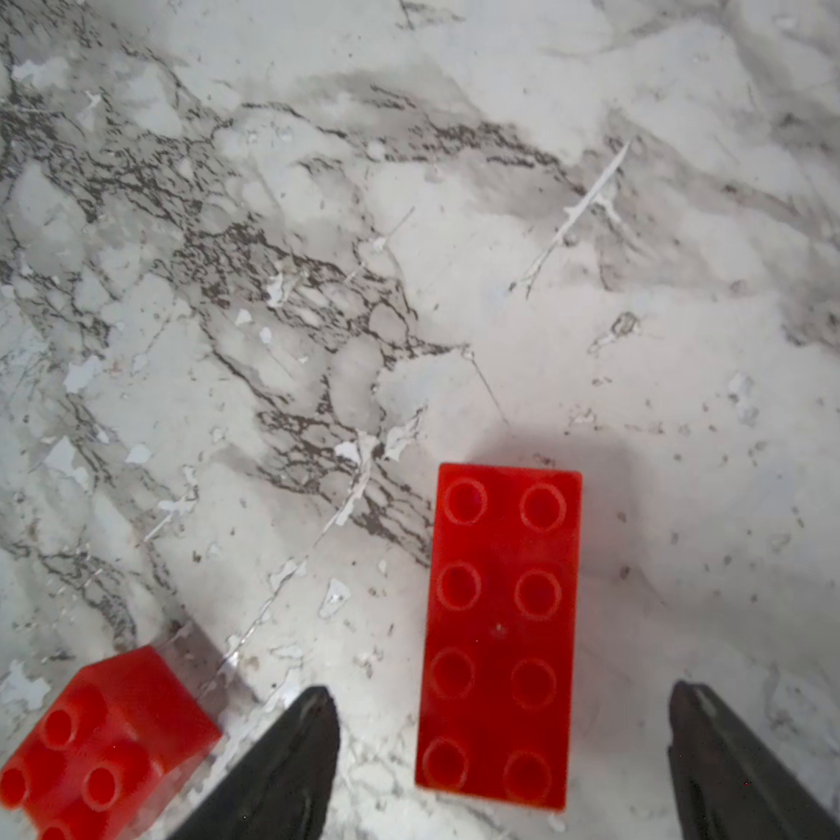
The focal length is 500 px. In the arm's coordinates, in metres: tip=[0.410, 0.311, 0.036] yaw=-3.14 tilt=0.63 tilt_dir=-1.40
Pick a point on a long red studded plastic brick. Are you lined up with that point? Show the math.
Long red studded plastic brick: pixel (500, 631)
Going straight down, the gripper lands at: (498, 706)
Error right in the picture: about 0.000 m
Error up in the picture: about 0.014 m
Picture right, in the arm's axes = (cos(yaw), sin(yaw)) = (cos(-3.14), sin(-3.14)) = (-1.000, -0.002)
Picture up, in the arm's axes = (-sin(yaw), cos(yaw)) = (0.002, -1.000)
Move = error right * picture right + error up * picture up = 0.000 * (-1.000, -0.002) + 0.014 * (0.002, -1.000) = (0.000, -0.014) m
Target = tip + move = (0.410, 0.311) + (0.000, -0.014) = (0.410, 0.297) m
Length of the move = sqrt(0.000^2 + (-0.014)^2) = 0.014 m
Lined up (within 0.02 m)? 0.014 < 0.02, so yes
